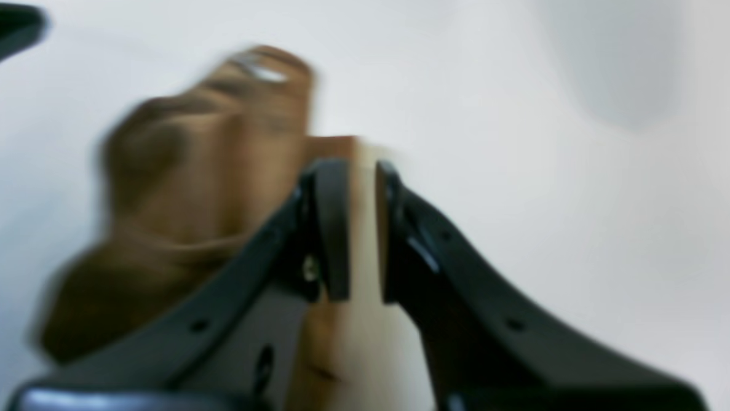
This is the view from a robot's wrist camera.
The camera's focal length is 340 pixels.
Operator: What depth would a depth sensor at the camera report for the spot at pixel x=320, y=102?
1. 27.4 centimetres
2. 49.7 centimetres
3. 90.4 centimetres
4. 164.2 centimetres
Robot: 1.
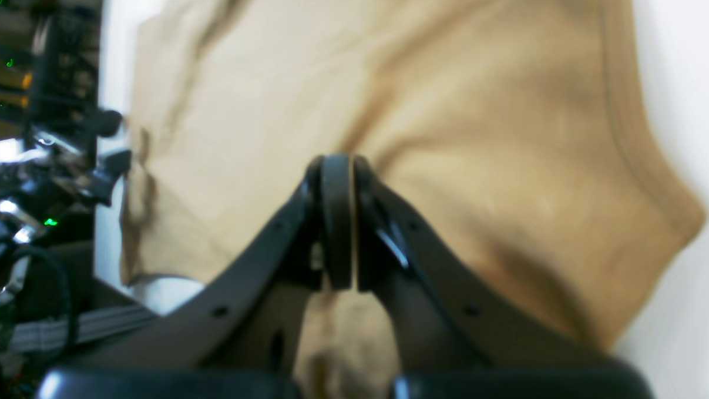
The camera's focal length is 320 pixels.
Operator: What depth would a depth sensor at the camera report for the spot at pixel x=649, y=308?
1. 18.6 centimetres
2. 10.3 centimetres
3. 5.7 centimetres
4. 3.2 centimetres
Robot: 2.
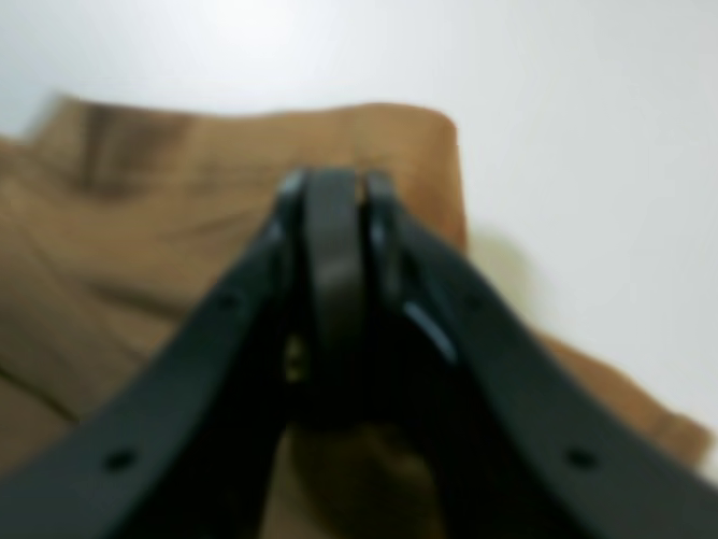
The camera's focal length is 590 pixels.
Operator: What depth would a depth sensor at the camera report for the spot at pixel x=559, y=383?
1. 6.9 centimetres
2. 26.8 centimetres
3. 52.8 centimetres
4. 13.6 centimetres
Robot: 1.
